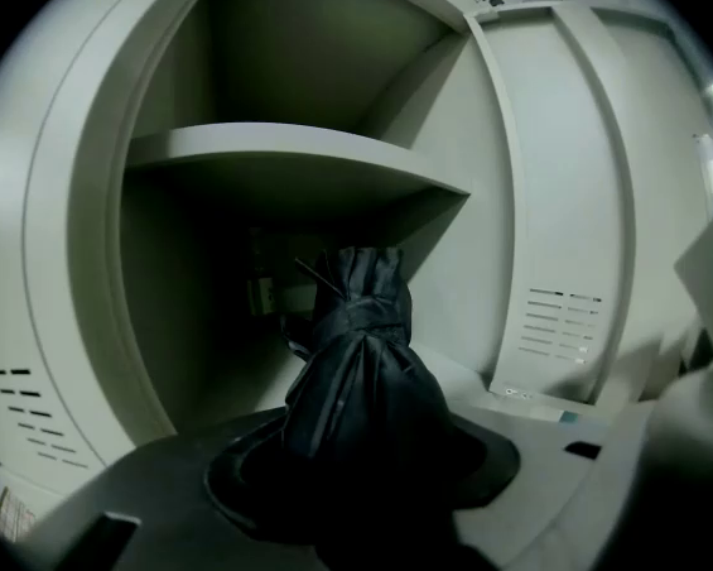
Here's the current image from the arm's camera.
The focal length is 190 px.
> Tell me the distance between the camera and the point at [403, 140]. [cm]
24.2
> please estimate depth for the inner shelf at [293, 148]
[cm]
9.7
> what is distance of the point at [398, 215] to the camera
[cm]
28.3
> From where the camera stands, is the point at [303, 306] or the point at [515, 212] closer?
point at [515, 212]
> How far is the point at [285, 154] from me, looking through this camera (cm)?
9.9
